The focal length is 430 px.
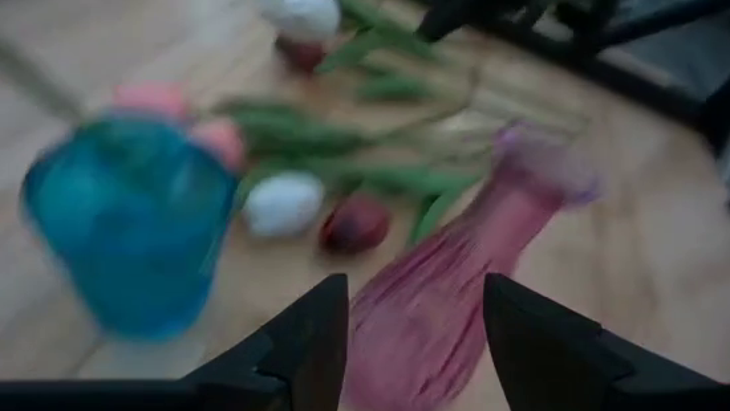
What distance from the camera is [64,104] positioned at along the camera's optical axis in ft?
0.942

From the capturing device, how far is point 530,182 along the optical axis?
0.424 feet

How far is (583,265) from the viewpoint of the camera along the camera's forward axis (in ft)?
1.056

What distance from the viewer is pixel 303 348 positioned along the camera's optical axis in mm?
67

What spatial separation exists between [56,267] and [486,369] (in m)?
0.230

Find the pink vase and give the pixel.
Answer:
[450,291]

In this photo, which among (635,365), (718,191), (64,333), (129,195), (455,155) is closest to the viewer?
(635,365)

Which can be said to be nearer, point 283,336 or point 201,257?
point 283,336

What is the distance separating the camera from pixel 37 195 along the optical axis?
143mm

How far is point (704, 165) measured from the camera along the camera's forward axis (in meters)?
0.511

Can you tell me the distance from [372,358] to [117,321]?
112 mm

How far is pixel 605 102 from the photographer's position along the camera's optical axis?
21.75 inches

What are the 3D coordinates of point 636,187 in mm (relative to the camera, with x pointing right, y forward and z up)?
(276, 427, 18)

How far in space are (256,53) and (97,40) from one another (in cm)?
12.2

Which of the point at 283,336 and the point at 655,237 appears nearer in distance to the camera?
the point at 283,336

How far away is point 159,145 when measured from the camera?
6.32 inches

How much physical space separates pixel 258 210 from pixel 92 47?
8.38 inches

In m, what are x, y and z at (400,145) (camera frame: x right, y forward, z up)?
(0.029, 0.360, 0.050)
